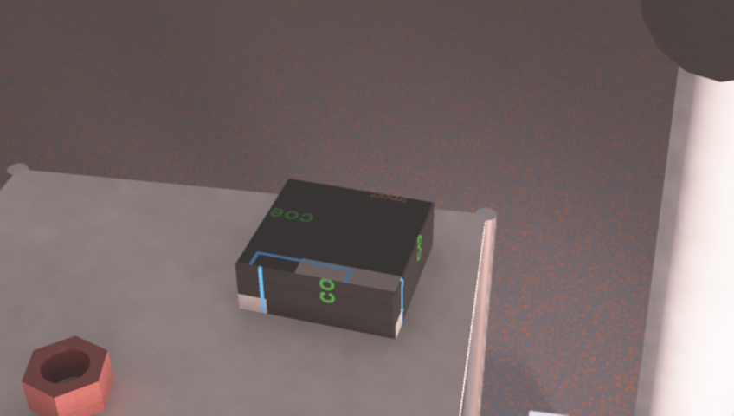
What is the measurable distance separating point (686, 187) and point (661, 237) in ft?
0.155

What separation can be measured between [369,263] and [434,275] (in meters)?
0.050

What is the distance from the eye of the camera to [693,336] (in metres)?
0.628

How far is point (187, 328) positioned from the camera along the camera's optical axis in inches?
18.94

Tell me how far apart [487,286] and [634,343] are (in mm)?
869

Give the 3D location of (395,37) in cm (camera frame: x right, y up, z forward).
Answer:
(5.9, 34.5, 210.8)

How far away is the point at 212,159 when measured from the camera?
1750 mm

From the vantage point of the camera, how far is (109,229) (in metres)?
0.543

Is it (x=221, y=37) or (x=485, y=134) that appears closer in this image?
(x=485, y=134)

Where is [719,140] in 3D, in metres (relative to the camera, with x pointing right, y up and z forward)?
(0.188, 0.036, 0.553)

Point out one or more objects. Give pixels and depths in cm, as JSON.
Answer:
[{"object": "nut", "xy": [62, 367], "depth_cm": 45.1}]

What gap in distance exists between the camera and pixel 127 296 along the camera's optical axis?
500 millimetres

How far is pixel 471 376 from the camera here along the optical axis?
0.616 metres

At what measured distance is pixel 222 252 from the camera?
527 mm

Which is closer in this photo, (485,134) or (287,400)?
(287,400)

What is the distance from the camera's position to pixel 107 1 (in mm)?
2255

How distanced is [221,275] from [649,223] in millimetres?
1199

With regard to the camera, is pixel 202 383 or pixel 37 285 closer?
pixel 202 383
